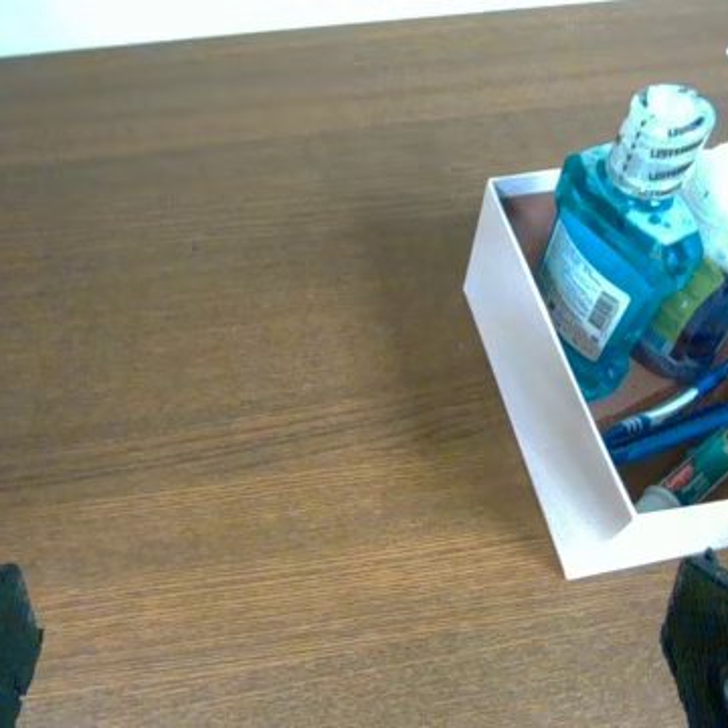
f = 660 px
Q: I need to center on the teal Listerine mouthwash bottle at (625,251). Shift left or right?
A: right
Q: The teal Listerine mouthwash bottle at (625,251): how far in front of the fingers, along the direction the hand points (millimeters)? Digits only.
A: 208
